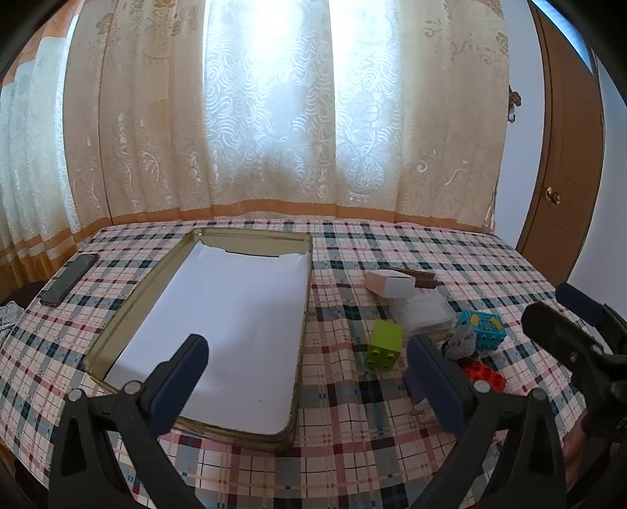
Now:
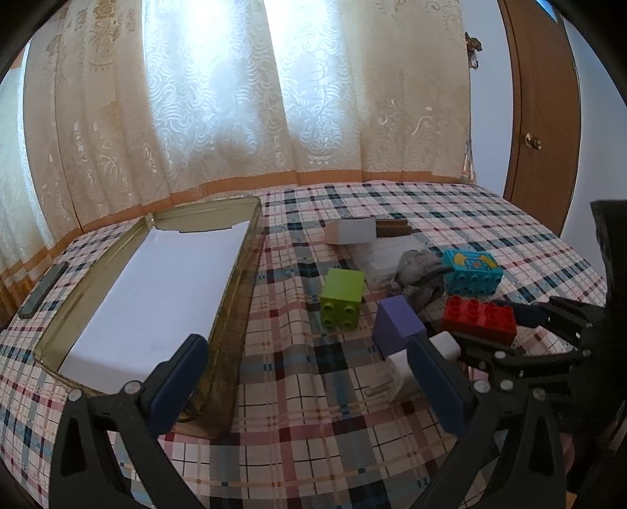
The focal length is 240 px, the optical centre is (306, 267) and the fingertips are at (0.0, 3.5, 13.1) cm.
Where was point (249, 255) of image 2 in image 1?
[307, 295]
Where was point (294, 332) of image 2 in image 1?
[344, 369]
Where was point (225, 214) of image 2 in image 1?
[274, 243]
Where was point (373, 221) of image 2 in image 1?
[413, 279]
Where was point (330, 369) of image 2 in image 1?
[371, 401]
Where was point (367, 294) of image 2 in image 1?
[402, 343]
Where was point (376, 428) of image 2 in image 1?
[401, 446]
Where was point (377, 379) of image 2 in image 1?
[404, 410]
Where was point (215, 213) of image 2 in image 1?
[264, 241]
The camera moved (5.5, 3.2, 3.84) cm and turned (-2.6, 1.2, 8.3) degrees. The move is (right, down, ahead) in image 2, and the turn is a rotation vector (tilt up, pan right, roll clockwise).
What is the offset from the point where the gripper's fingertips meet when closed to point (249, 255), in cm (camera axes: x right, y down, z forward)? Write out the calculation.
Same point in image 1: (307, 295)
Lens distortion: small
Without the rotation = (307, 295) rotated by (2.6, -1.2, -8.3) degrees = (305, 284)
Disparity in x = 305 - 249 = 56 px
Pixels from centre = 305 - 306 = -1 px
Depth = (focal length · move right - pixels from centre · move ahead) / disparity = (240 · 5.5 - (-1) · 3.84) / 56 = (1320 - (-3.84)) / 56 = 1323.84 / 56 = 23.6 cm
Right of the camera ≈ -5.7 cm
Down from the camera ≈ -1.3 cm
Offset = (right, down, depth) - fingertips = (-5.7, -1.3, 23.6) - (0.0, 3.5, 13.1) = (-5.7, -4.8, 10.5) cm
Between the fingers? no
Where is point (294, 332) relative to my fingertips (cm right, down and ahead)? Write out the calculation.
Same point in image 1: (344, 369)
Lens distortion: too large to triangulate
Depth ≈ 18.5 cm
Right of the camera = (x - centre x) · depth / focal length = (294 - 306) · 18.5 / 240 = -0.9 cm
Down from the camera = (y - centre y) · depth / focal length = (332 - 267) · 18.5 / 240 = 5.0 cm
Offset = (right, down, depth) - fingertips = (-0.9, 5.0, 18.5) - (0.0, 3.5, 13.1) = (-0.9, 1.5, 5.4) cm
Between the fingers? no
